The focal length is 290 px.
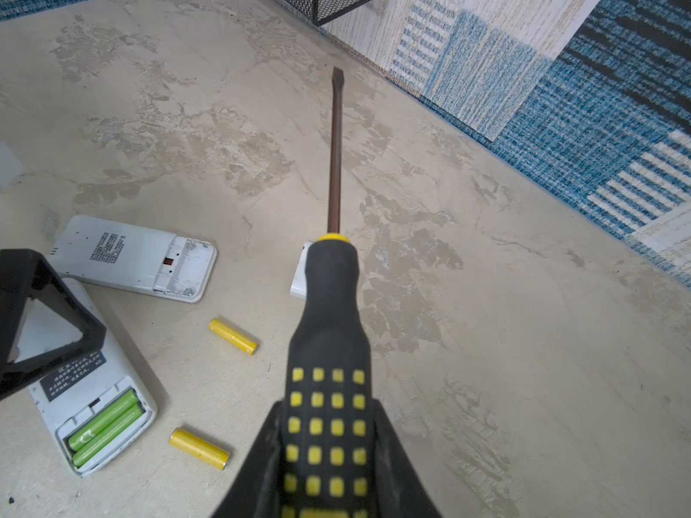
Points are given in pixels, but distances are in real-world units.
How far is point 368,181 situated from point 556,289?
0.24m

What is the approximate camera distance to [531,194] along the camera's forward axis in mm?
401

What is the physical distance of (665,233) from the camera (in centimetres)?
39.5

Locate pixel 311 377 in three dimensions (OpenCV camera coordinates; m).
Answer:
(-0.008, 0.027, 0.071)

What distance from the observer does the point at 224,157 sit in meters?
0.33

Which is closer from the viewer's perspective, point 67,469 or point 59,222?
point 67,469

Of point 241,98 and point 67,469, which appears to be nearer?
point 67,469

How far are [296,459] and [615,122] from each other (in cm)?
48.0

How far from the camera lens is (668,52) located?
310 millimetres

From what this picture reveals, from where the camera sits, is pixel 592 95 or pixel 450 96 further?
pixel 450 96

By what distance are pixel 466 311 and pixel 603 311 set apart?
0.538ft

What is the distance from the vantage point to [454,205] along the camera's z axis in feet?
1.20

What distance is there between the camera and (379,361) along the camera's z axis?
0.26 m

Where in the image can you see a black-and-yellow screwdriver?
(326, 358)

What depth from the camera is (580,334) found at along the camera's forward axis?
31.9cm

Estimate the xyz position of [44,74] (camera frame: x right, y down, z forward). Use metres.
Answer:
(-0.365, -0.210, 0.326)

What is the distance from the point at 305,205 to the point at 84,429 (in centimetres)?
24.7

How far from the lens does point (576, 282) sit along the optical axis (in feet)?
1.15
